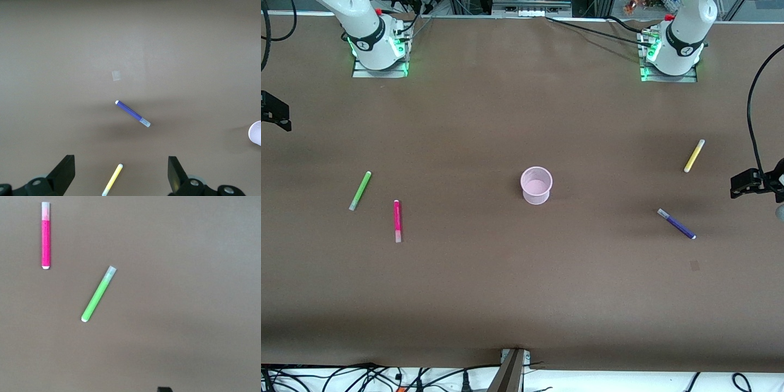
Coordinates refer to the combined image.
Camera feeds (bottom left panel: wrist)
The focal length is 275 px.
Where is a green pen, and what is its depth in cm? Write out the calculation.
Pixel: (98, 294)
Opposite edges: (83, 321), (113, 267)
Apparent size = sqrt((113 - 83)**2 + (321 - 267)**2) = 62 px
Real size ~ 13.2 cm
Depth = focal length * real size / apparent size = 275 * 13.2 / 62 = 58.5 cm
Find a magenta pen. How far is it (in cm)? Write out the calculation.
Pixel: (46, 236)
Opposite edges: (45, 201), (45, 269)
Apparent size = 269 - 201 = 68 px
Real size ~ 13.4 cm
Depth = focal length * real size / apparent size = 275 * 13.4 / 68 = 54.2 cm
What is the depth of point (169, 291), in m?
0.587
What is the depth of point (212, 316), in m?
0.598
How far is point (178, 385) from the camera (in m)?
0.632
